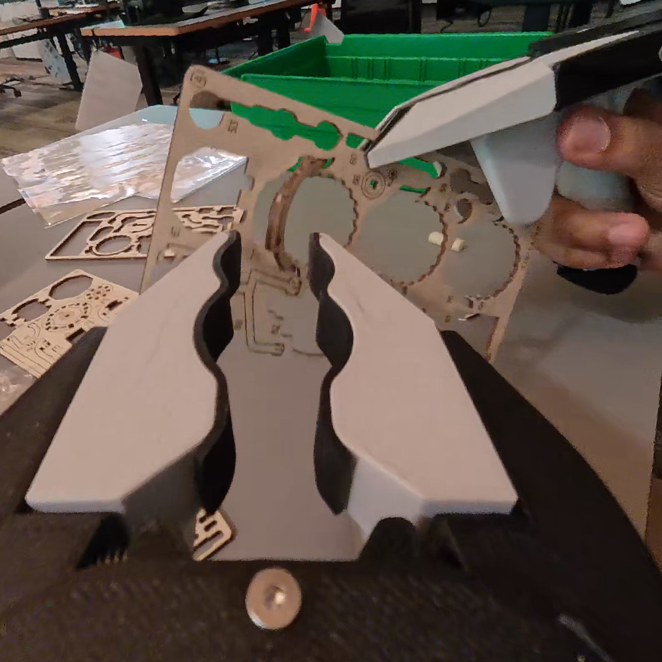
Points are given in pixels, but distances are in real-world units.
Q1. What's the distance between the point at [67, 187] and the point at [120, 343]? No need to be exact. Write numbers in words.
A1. twenty inches

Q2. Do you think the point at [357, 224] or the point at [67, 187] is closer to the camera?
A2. the point at [357, 224]

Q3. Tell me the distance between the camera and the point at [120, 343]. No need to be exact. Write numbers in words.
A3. three inches

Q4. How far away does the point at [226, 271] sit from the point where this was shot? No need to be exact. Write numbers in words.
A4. five inches

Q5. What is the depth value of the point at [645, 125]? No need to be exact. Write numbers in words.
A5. seven inches

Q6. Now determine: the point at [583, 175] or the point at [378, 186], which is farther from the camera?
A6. the point at [583, 175]

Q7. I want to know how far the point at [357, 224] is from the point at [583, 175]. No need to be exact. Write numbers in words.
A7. four inches

